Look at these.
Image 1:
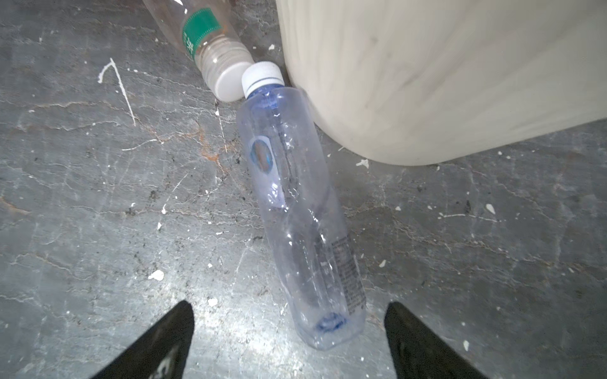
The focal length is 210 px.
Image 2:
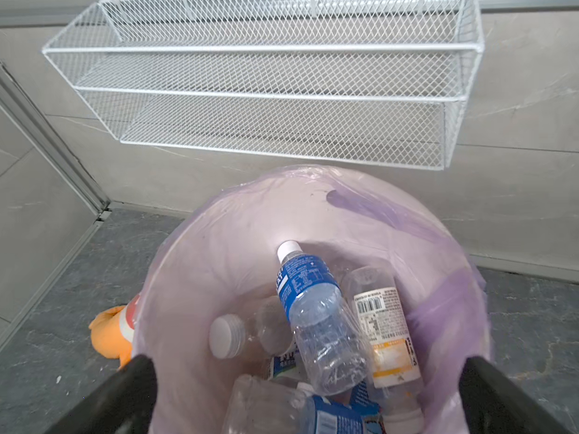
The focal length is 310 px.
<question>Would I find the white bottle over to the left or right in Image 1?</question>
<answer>left</answer>
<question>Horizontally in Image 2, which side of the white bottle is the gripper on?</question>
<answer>left</answer>
